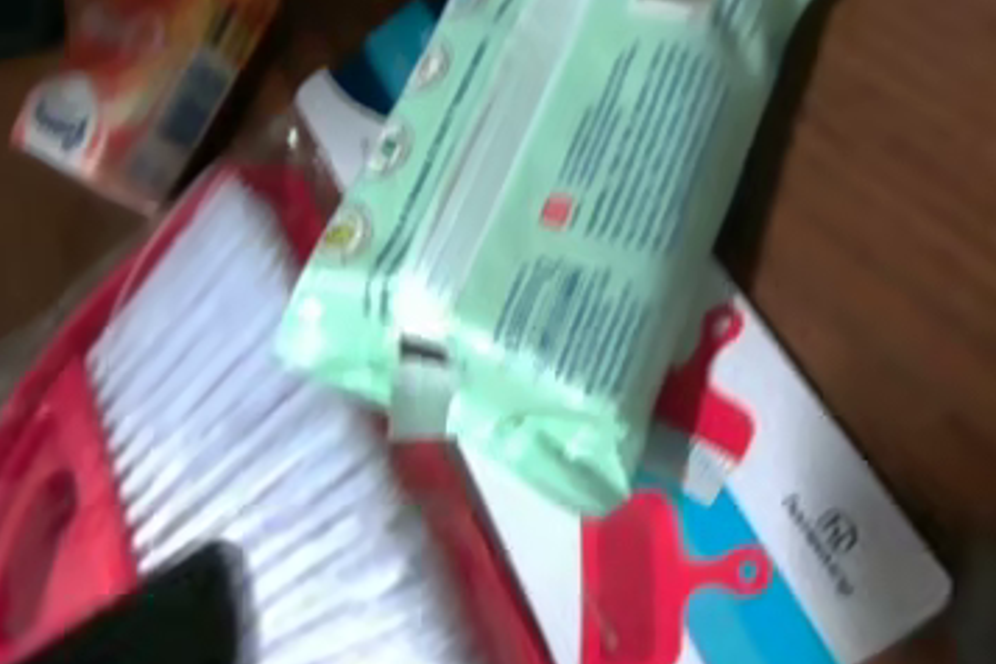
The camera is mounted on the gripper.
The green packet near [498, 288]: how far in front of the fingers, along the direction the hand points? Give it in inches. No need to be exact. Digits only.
3
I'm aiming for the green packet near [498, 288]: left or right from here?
left
